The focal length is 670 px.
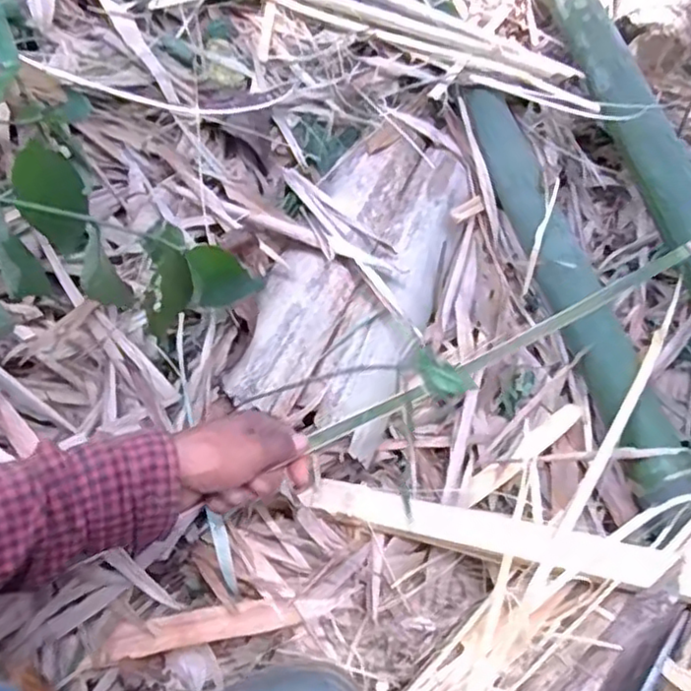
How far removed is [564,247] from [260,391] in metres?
0.364

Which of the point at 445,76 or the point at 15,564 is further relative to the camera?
the point at 445,76

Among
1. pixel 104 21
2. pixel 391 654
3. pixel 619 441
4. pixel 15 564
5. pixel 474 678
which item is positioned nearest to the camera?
pixel 15 564

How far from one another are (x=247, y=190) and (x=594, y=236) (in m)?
0.412

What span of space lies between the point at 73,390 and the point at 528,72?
634 mm

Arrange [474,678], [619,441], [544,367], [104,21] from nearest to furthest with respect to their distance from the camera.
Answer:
[474,678] < [619,441] < [544,367] < [104,21]

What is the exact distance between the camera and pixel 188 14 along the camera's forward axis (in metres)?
0.849

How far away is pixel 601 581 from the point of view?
1.745 feet

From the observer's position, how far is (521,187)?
2.512ft

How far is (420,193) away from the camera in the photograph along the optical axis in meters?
0.782

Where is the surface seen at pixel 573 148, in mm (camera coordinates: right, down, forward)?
(279, -241, 823)

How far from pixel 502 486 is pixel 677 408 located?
0.217 metres

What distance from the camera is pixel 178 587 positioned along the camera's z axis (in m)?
0.517

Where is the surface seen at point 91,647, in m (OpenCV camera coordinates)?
(-0.172, 0.204, 0.455)

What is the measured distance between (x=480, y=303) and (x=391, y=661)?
0.375 metres

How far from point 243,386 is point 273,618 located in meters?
0.200

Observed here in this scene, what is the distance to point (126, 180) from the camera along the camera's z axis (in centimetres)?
72.2

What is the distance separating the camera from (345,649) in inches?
20.91

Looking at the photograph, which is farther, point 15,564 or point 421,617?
point 421,617

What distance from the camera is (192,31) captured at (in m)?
0.838

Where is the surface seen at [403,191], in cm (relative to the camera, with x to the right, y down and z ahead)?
(6.7, -17.9, 78.4)

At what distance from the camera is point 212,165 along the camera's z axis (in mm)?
746

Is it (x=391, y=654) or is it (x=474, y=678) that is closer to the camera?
(x=474, y=678)
